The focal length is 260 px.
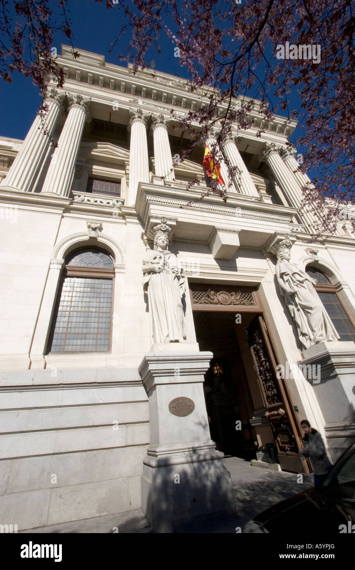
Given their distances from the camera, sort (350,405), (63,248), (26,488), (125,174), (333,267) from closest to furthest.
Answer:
(26,488), (350,405), (63,248), (333,267), (125,174)

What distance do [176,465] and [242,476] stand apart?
4.63 m

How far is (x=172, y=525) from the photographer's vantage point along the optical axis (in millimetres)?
4281

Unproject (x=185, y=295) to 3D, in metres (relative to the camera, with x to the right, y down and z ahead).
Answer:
(0.28, 0.33, 8.55)

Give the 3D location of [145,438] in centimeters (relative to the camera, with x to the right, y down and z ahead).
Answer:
(-76, 370, 617)

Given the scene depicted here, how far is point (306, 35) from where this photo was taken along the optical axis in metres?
5.89

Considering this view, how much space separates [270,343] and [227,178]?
29.4ft

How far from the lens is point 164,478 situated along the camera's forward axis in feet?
15.2

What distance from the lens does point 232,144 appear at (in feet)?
52.0

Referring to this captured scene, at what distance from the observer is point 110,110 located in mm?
15445

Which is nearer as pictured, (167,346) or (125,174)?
(167,346)

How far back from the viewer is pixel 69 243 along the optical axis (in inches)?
344

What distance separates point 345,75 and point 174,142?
512 inches

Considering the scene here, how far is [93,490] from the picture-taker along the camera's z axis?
539 centimetres

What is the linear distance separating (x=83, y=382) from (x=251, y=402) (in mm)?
10260

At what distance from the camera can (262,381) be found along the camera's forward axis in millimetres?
9781

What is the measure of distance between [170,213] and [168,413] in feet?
21.4

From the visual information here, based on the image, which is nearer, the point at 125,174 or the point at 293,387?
the point at 293,387

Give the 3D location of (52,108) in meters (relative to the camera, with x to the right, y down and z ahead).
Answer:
(-6.24, -8.83, 12.84)

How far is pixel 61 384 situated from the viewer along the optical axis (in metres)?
6.17

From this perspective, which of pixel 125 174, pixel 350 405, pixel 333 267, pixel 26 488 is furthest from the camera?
pixel 125 174

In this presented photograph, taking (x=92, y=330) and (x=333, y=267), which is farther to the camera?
(x=333, y=267)

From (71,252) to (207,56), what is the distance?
6.82 m
